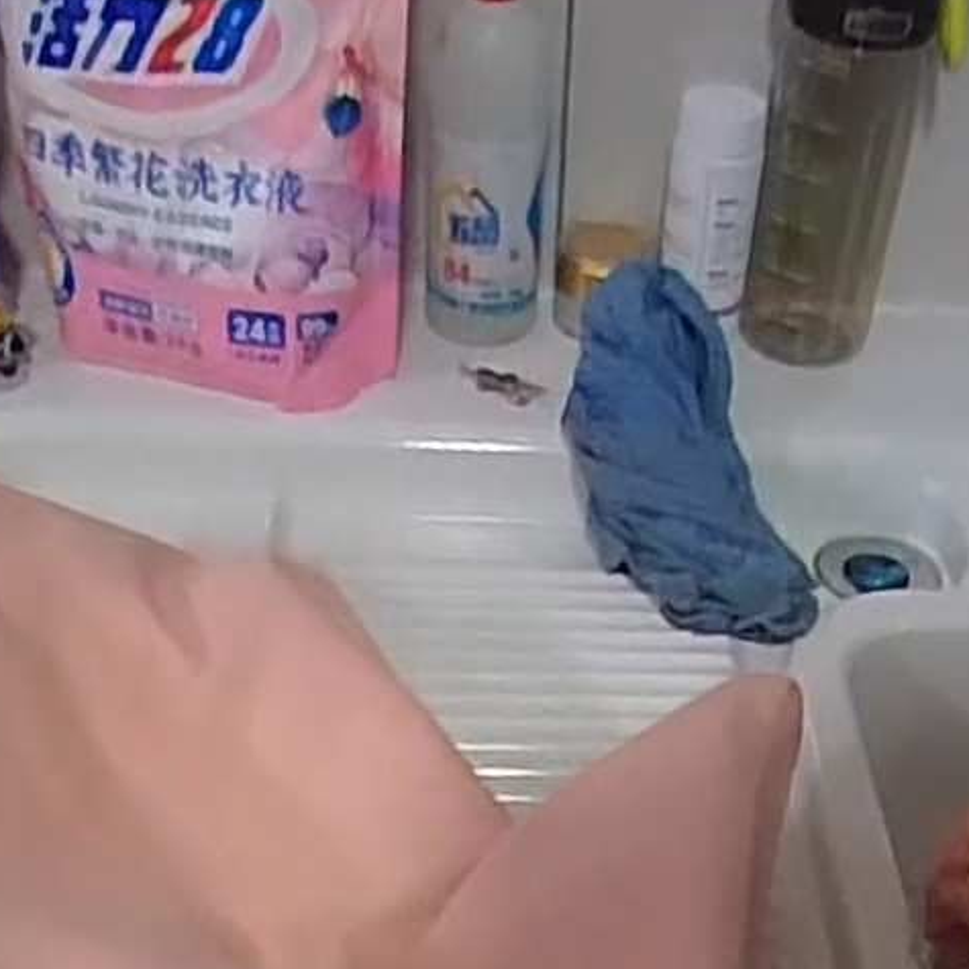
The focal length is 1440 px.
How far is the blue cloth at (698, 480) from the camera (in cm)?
69.5
